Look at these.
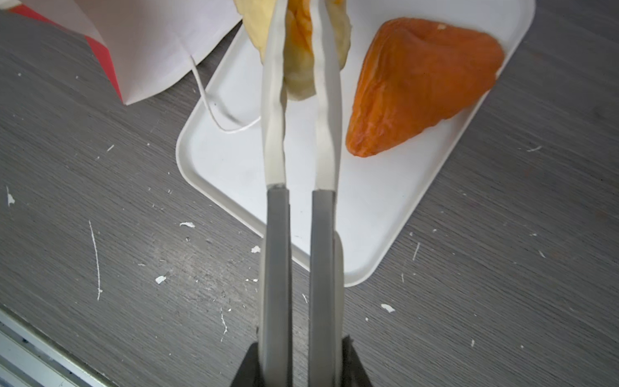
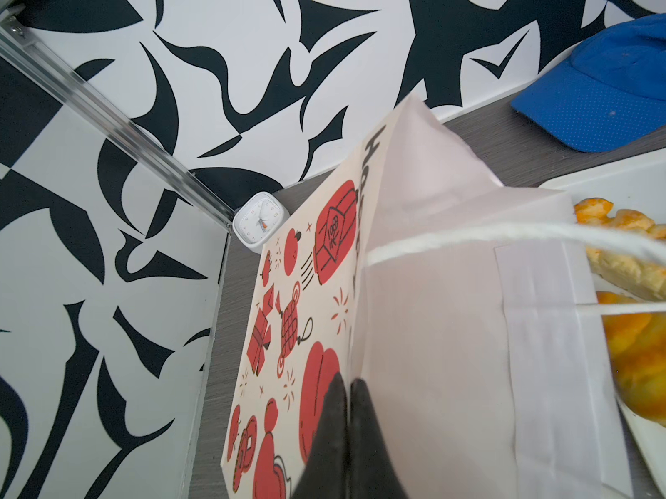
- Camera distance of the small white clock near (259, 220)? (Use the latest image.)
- roughly 49.7 cm
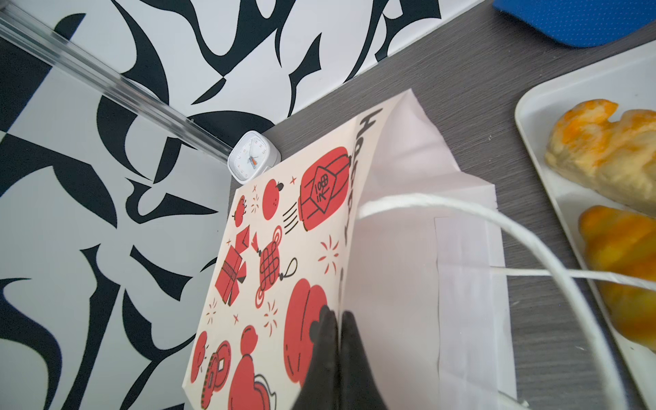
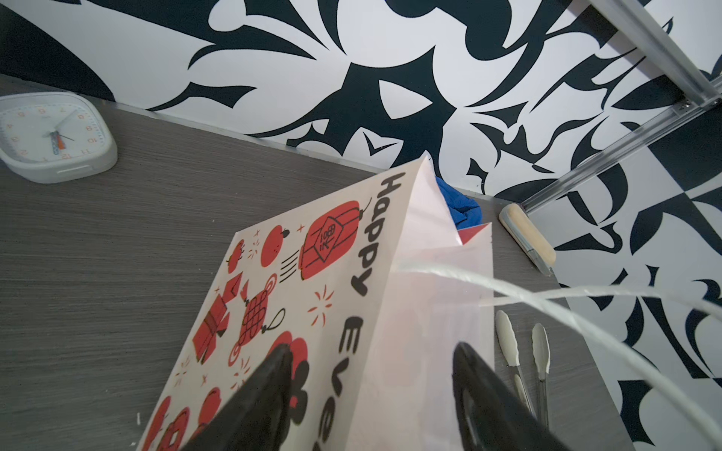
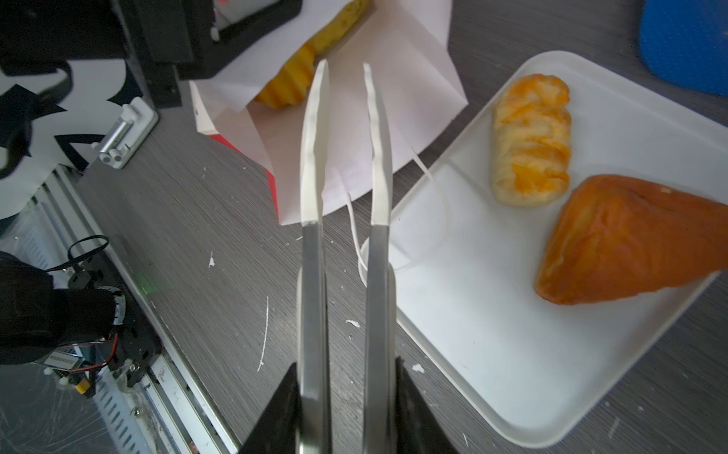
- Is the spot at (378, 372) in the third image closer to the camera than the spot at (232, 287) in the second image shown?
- yes
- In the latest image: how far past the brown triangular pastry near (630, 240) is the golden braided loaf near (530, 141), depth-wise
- roughly 3.4 cm
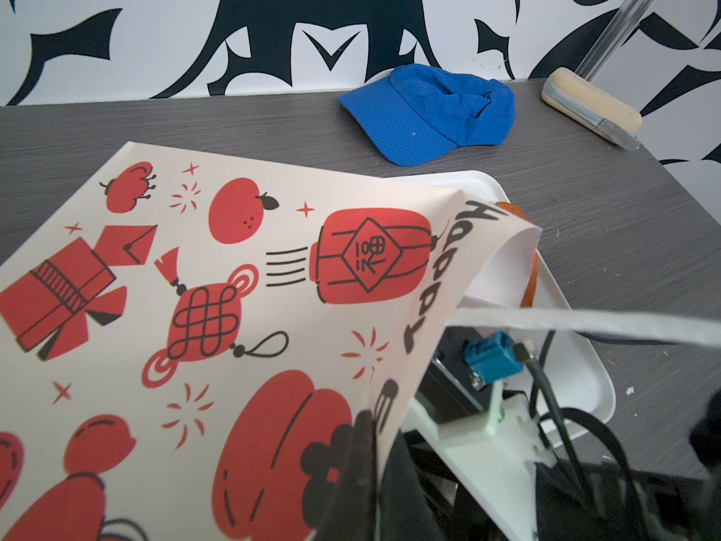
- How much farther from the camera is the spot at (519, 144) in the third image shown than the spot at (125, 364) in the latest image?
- 9.6 cm
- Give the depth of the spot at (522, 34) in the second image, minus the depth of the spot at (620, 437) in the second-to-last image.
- 19.6 cm
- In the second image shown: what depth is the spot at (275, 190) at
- roughly 61.7 cm
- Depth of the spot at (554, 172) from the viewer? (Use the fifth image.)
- roughly 21.5 cm
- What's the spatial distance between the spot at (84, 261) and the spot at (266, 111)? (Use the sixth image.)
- roughly 30.6 cm
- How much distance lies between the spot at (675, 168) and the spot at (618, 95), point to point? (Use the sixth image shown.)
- roughly 18.5 cm
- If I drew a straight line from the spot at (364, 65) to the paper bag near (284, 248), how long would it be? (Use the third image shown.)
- roughly 40.8 cm
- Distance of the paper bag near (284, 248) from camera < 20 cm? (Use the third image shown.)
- yes
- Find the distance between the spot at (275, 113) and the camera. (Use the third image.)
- roughly 52.1 cm
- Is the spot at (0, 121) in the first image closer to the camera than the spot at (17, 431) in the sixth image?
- no
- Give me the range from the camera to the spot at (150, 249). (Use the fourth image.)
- roughly 31.3 cm
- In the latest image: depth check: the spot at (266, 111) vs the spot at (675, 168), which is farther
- the spot at (675, 168)
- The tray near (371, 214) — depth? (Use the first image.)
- roughly 26.5 cm
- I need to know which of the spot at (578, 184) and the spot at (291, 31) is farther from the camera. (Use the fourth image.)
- the spot at (578, 184)
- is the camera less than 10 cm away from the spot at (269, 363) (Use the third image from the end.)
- yes
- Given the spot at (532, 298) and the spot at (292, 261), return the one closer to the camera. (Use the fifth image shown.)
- the spot at (532, 298)
